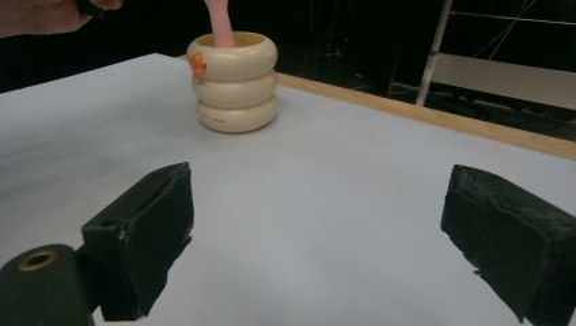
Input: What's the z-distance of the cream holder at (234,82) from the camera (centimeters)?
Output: The camera sees the cream holder at (234,82) at a depth of 31.9 centimeters.
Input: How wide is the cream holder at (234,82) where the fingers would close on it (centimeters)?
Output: Edge to edge, the cream holder at (234,82) spans 9.6 centimeters.
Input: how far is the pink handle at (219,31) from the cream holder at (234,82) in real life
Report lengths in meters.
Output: The distance separating the cream holder at (234,82) and the pink handle at (219,31) is roughly 0.055 meters.
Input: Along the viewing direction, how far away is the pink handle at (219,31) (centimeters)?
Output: The depth of the pink handle at (219,31) is 31.5 centimeters.
